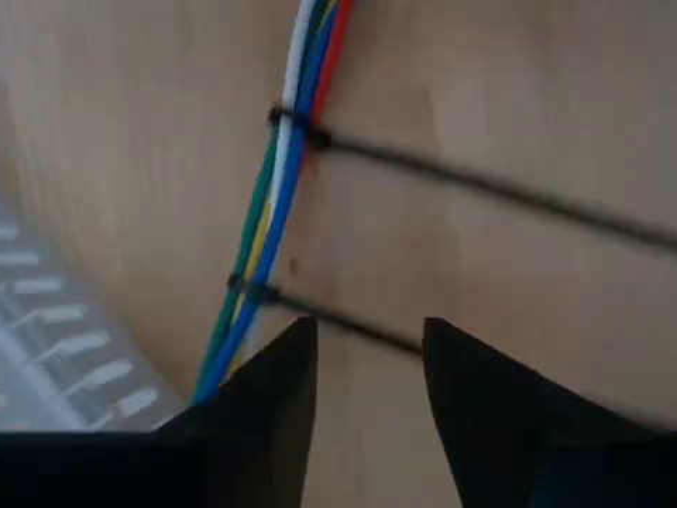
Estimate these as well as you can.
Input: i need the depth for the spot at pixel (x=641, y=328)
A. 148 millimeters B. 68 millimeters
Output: A. 148 millimeters
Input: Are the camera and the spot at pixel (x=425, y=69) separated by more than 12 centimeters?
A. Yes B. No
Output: A. Yes
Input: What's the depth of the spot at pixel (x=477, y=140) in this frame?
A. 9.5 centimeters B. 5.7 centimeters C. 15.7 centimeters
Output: C. 15.7 centimeters
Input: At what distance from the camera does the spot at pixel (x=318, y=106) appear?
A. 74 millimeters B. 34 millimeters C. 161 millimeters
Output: C. 161 millimeters
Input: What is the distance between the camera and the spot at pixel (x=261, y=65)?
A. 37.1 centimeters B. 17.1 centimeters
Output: B. 17.1 centimeters
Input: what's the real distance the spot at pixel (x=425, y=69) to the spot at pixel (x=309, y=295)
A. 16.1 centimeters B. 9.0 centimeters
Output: B. 9.0 centimeters
